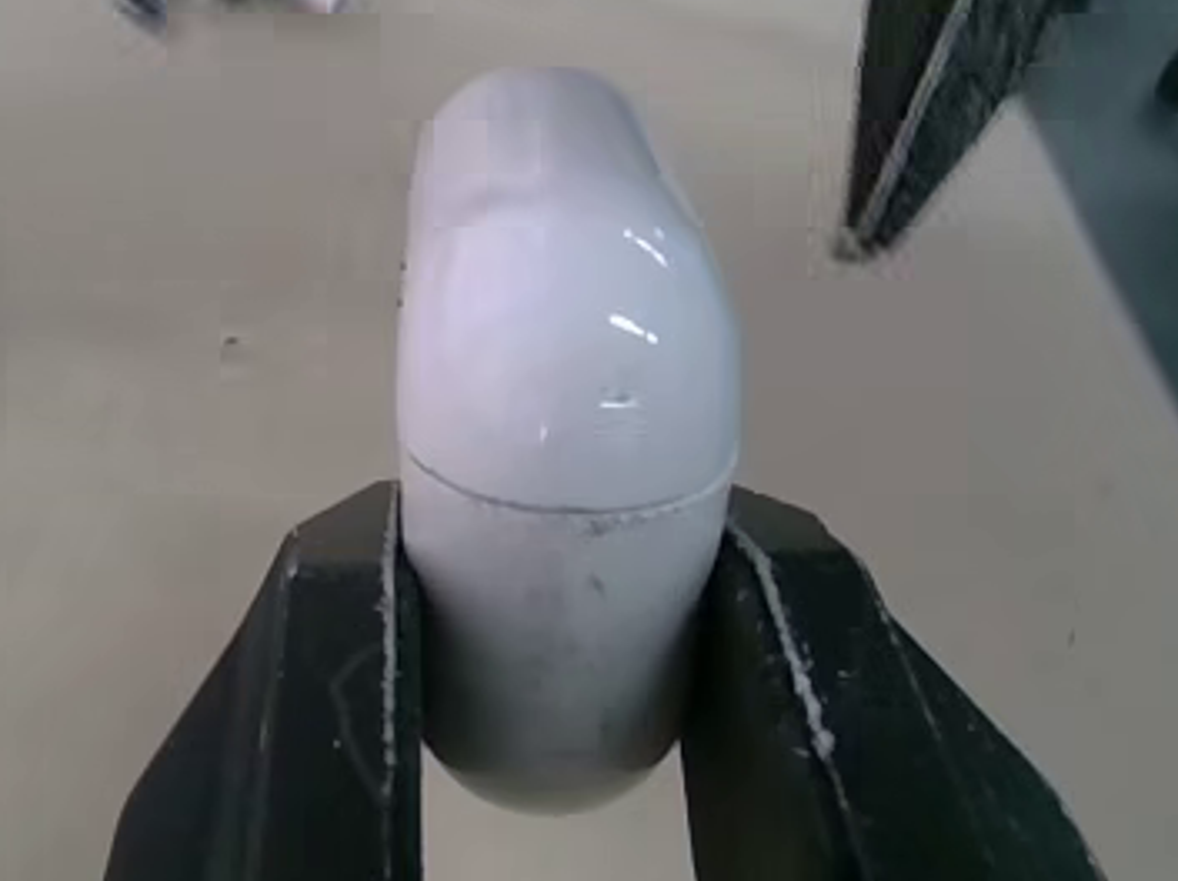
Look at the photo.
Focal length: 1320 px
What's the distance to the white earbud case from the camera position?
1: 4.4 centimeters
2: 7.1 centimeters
2: 7.1 centimeters

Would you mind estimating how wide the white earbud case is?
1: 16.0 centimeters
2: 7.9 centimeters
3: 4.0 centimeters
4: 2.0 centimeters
4: 2.0 centimeters

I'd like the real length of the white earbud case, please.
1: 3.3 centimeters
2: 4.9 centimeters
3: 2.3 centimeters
2: 4.9 centimeters

